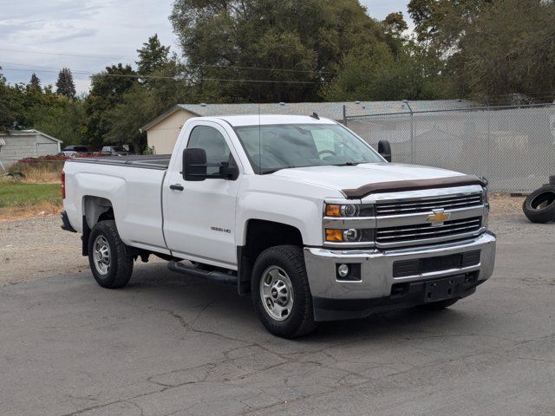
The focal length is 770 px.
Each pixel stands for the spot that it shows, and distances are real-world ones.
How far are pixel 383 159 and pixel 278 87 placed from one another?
49.6 meters

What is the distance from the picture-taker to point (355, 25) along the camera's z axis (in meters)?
61.9

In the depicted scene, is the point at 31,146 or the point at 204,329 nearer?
the point at 204,329

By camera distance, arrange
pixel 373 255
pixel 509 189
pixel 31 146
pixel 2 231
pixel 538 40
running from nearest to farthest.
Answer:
pixel 373 255 → pixel 2 231 → pixel 509 189 → pixel 538 40 → pixel 31 146

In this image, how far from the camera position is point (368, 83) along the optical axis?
53.1m

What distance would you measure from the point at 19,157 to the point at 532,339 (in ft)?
201

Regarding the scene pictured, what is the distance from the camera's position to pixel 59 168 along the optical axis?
42281 millimetres

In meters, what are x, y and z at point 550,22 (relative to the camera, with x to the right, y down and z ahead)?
(10.88, -7.42, 30.84)

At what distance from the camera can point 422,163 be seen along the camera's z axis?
21.0m

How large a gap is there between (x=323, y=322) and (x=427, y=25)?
67.5 metres

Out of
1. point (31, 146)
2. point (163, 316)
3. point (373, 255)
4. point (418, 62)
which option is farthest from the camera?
point (31, 146)

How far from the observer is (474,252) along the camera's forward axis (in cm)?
703

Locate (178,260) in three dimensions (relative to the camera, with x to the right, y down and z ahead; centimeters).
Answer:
(-114, 60, 886)

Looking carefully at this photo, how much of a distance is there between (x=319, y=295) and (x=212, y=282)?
363 centimetres

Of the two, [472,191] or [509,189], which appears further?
[509,189]

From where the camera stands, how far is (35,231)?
15727 mm

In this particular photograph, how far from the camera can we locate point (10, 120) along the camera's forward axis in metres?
53.1

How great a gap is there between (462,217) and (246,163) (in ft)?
6.89

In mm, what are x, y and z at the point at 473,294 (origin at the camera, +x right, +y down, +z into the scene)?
(2006, 885, 7934)

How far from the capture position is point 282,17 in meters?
56.4

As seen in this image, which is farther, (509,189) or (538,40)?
(538,40)

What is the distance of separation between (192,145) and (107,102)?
69382mm

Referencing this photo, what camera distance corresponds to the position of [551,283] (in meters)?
9.03
